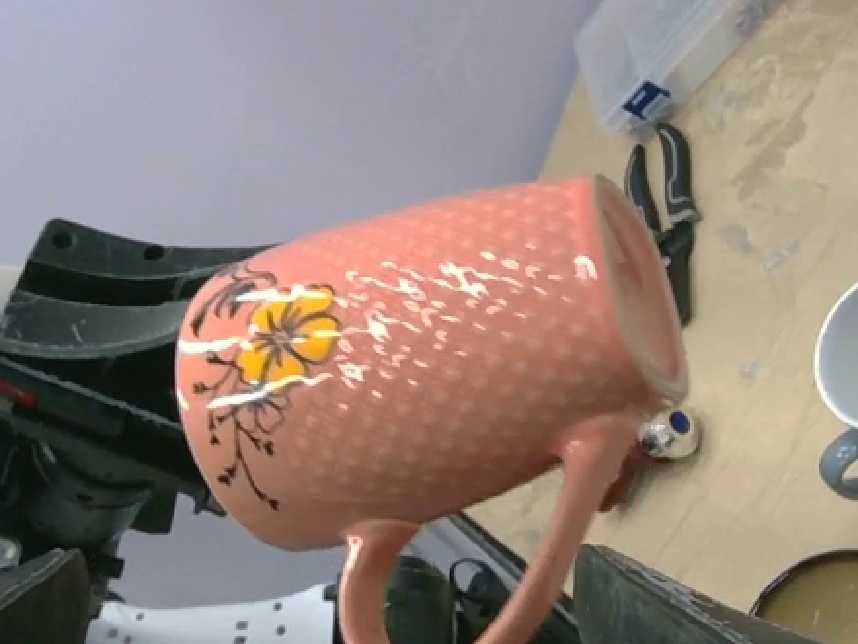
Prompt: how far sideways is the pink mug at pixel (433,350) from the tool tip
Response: It comes to 2.3 centimetres right.

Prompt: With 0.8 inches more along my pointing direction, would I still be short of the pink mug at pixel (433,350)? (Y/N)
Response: Y

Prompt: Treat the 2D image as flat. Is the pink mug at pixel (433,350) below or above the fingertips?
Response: The pink mug at pixel (433,350) appears above the fingertips in the 2D image.

